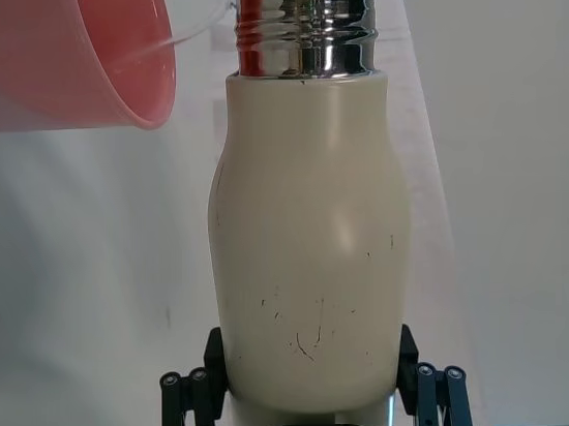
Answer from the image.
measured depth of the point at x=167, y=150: 373 millimeters
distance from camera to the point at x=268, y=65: 109 millimeters
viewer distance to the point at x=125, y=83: 146 millimeters
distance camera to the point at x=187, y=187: 419 millimeters
